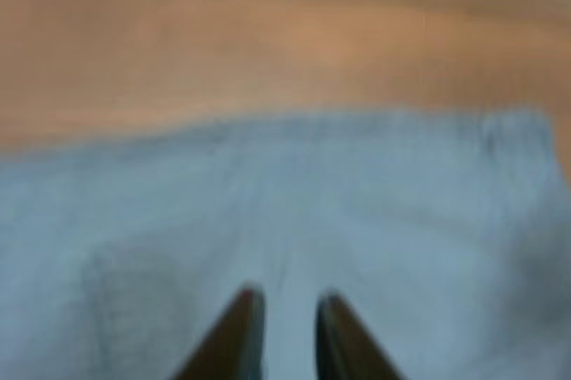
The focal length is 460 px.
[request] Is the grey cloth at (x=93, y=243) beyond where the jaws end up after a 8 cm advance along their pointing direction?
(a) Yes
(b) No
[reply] a
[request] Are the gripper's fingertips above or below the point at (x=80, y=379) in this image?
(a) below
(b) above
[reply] b
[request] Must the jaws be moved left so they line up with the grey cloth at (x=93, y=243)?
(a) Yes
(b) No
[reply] a
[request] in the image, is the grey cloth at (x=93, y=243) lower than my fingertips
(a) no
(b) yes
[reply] a
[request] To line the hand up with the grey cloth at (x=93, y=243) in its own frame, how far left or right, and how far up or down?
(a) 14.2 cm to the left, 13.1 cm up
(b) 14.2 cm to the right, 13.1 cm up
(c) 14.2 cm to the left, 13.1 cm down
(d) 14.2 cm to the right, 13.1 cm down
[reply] c
